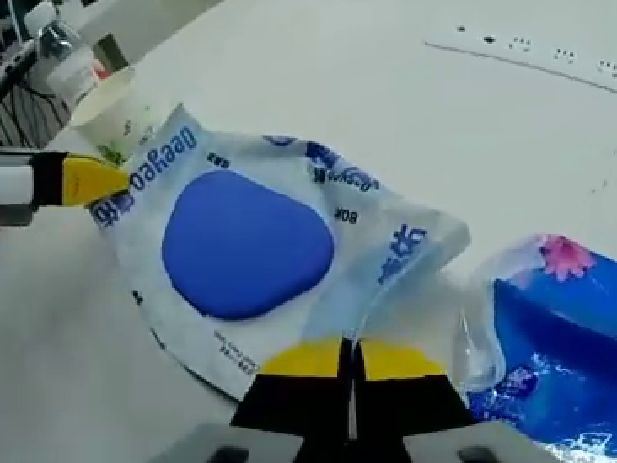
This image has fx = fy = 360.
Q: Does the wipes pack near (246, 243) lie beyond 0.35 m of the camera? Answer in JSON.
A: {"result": false}
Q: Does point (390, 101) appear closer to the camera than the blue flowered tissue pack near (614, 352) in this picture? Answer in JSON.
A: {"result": false}
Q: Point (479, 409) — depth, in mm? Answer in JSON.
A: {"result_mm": 114}
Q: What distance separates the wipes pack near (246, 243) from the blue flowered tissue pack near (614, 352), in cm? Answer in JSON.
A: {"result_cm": 16.5}
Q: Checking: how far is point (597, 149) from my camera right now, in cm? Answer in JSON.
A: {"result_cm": 16.5}
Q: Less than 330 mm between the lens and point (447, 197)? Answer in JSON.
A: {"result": true}
